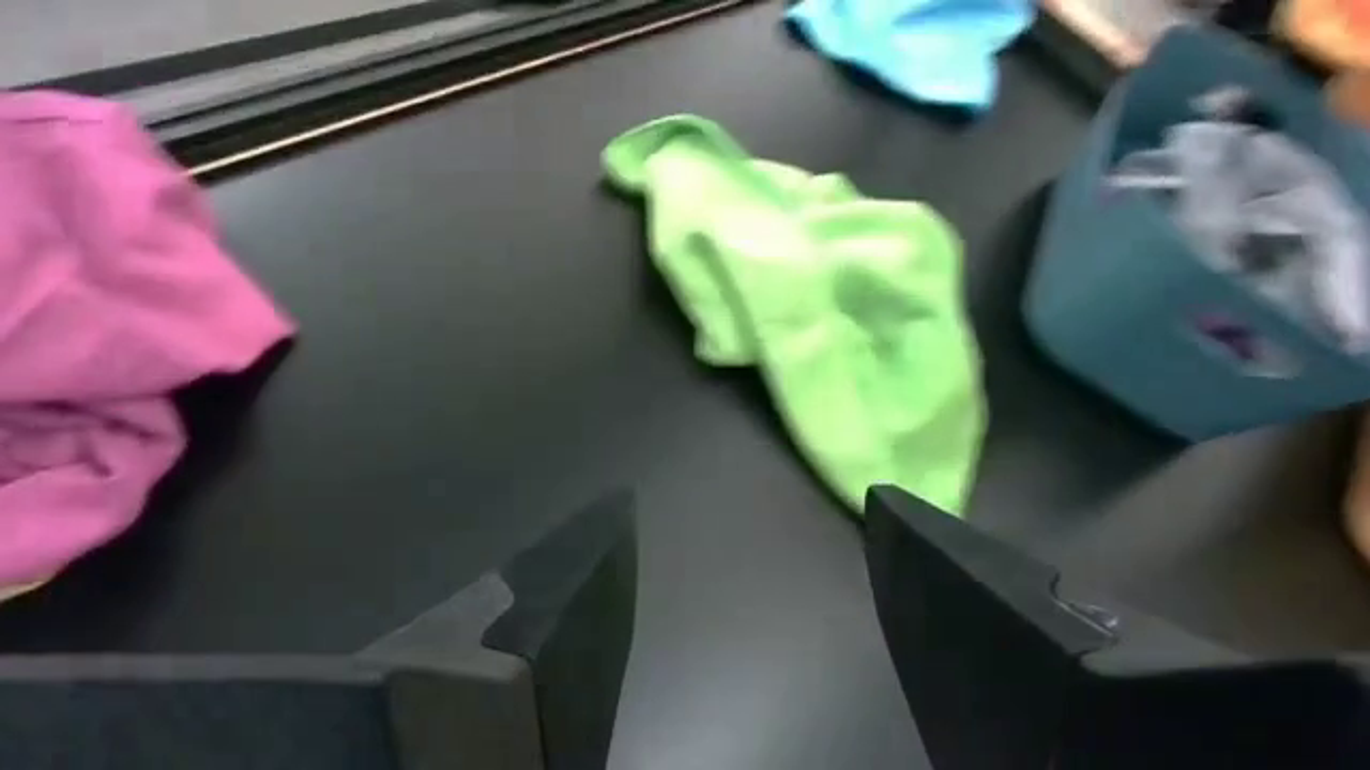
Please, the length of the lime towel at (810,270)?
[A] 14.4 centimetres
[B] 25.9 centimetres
B

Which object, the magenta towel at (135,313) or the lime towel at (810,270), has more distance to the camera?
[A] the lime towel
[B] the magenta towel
A

